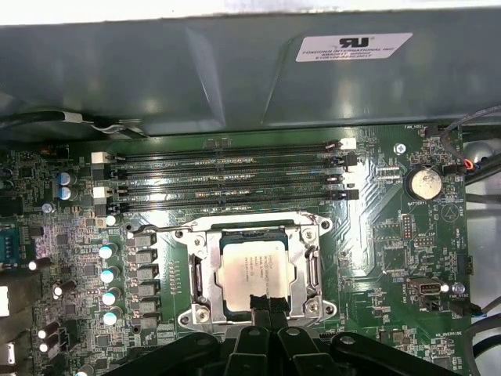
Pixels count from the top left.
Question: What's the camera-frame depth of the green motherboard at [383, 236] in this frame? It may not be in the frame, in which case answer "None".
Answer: 20.6 cm

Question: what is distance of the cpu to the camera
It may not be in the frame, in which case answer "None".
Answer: 19.5 cm

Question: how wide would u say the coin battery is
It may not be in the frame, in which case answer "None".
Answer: 2.4 cm

